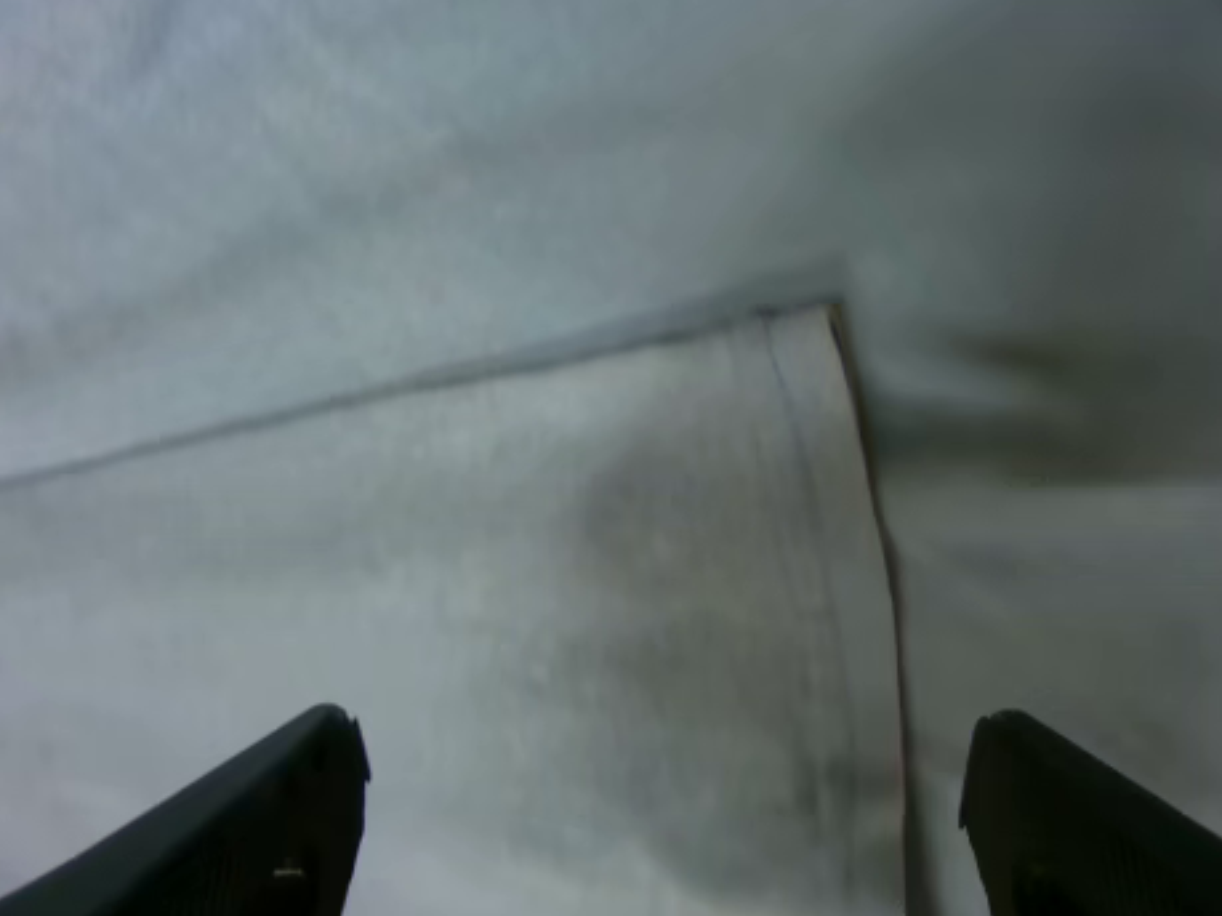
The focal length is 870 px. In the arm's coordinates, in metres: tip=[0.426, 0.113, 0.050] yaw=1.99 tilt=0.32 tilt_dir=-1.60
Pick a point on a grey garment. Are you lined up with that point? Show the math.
Grey garment: pixel (544, 563)
Spot straight below the gripper: (759, 553)
Gap right in the image ≈ -0.041 m
Gap up in the image ≈ -0.008 m
Image right, in the arm's axes = (cos(yaw), sin(yaw)) = (cos(1.99), sin(1.99)) = (-0.407, 0.913)
Image up, in the arm's axes = (-sin(yaw), cos(yaw)) = (-0.913, -0.407)
Move = gap right × image right + gap up × image up = -0.041 × (-0.407, 0.913) + (-0.008) × (-0.913, -0.407) = (0.024, -0.034) m
New position = tip + move = (0.426, 0.113) + (0.024, -0.034) = (0.450, 0.079) m
Length of the move = √(0.024² + (-0.034)²) = 0.042 m
Lined up (within 0.02 m)? 0.042 ≥ 0.02, so no
